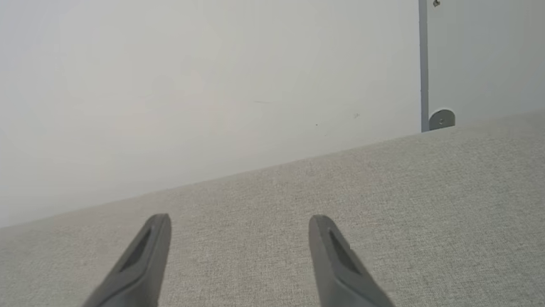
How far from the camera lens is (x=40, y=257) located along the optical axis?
366 millimetres

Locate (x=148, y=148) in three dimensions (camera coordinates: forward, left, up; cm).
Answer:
(60.3, 21.9, 0.8)

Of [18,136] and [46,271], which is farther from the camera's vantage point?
[18,136]

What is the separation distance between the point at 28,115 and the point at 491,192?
2.163 feet

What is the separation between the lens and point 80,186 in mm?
635

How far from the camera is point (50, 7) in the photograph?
48.8 cm

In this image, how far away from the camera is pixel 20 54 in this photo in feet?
1.696

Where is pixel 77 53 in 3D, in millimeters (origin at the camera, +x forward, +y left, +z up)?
(521, 303, 156)

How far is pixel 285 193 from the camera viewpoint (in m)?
0.359

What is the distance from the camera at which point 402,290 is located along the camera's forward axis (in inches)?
9.24

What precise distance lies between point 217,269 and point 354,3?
409mm

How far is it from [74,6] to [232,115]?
285 millimetres

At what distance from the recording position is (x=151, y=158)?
613 mm

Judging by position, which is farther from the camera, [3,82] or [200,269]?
[3,82]

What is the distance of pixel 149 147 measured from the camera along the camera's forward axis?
23.70 inches

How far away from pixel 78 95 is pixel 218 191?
0.333 metres

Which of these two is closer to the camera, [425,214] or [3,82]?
[425,214]

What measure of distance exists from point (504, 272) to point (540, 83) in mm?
505

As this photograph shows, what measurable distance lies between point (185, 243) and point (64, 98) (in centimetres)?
39.5

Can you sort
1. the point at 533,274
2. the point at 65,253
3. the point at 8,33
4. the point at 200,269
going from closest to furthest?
the point at 533,274 < the point at 200,269 < the point at 65,253 < the point at 8,33

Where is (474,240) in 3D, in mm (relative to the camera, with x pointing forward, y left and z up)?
(258, -141, -61)

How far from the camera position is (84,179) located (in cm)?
62.9

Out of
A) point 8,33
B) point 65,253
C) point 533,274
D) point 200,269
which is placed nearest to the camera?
point 533,274
